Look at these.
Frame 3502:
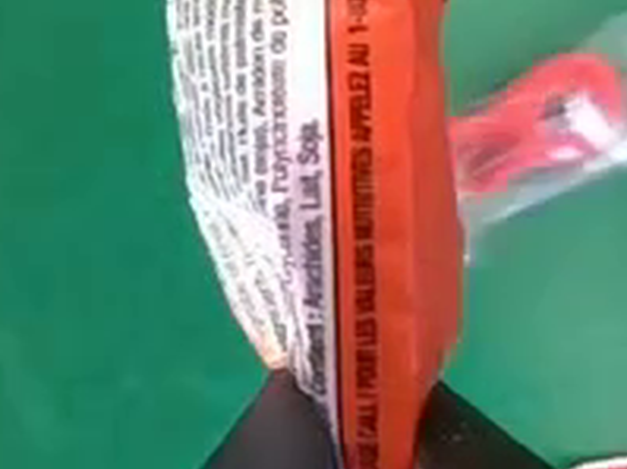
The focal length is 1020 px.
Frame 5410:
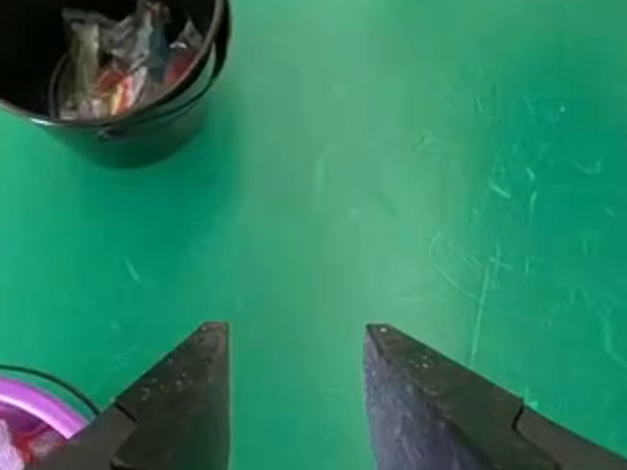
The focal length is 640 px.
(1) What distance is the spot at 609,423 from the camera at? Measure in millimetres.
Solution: roughly 405 mm
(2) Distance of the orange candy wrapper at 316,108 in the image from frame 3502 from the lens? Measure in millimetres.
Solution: roughly 85 mm
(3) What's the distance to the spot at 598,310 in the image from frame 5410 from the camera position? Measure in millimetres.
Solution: roughly 421 mm
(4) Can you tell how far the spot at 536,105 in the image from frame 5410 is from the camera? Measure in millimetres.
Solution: roughly 450 mm
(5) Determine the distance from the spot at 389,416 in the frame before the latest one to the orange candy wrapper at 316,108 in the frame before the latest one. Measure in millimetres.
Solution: roughly 27 mm
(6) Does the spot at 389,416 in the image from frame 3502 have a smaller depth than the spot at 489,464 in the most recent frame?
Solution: no
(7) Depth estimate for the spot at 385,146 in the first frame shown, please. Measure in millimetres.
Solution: roughly 85 mm
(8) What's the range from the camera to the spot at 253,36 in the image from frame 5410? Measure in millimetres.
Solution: roughly 449 mm
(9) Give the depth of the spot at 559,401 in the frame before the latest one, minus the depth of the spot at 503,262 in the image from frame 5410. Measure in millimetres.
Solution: -157 mm
